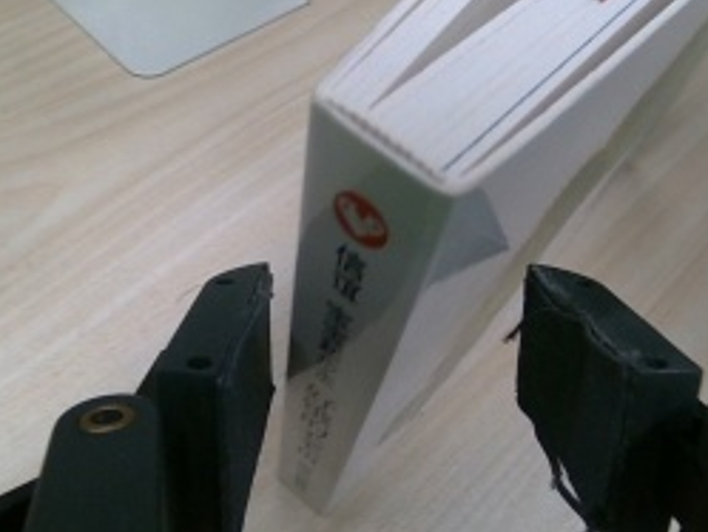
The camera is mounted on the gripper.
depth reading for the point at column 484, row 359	18.8 cm.
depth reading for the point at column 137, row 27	24.5 cm.
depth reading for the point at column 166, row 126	22.0 cm.
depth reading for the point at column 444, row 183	6.2 cm.
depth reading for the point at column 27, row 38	23.4 cm.
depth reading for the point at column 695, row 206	23.4 cm.
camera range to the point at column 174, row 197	20.4 cm.
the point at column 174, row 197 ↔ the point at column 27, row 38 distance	9.6 cm.
